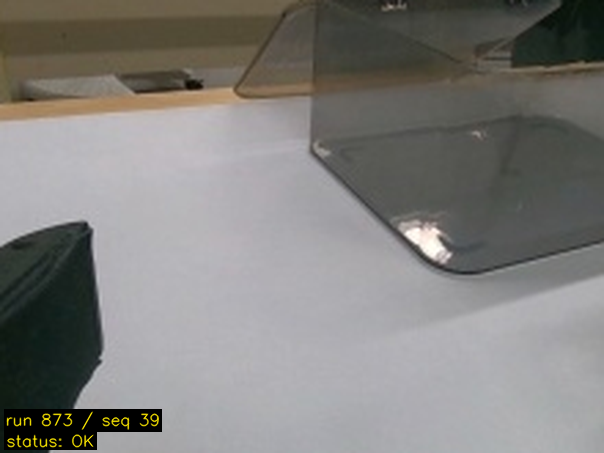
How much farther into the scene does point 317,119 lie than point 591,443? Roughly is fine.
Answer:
17 cm
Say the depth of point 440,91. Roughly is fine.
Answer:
25 cm
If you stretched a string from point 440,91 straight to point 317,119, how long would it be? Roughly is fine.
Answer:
13 cm
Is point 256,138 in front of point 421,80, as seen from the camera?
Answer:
No
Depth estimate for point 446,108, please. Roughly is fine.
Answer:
25 cm
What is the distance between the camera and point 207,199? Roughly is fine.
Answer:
33 cm
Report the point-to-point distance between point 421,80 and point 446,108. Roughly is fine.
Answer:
2 cm
